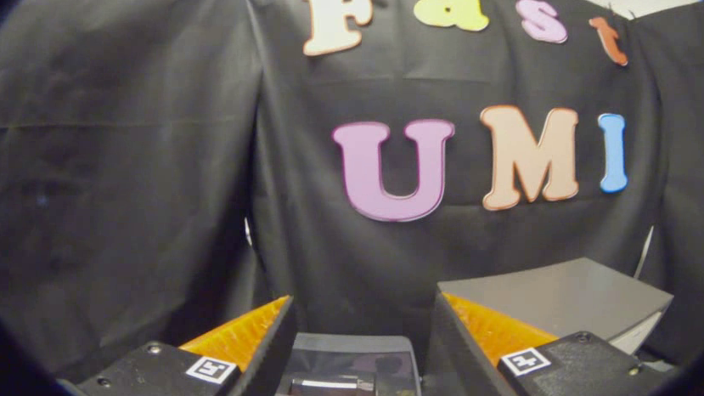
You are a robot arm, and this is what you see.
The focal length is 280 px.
Point [357, 188] lies at roughly 19.7 inches from the camera.
Point [442, 104] is at a depth of 17.4 inches.
Looking through the camera, point [359, 101] is about 18.2 inches away.
In the real scene, point [467, 272] and point [359, 101] are separated by 16.9 inches, point to point.
Along the camera's viewing axis, point [467, 272] is 20.0 inches out.
From the look of it, point [505, 61] is 16.3 inches from the camera.
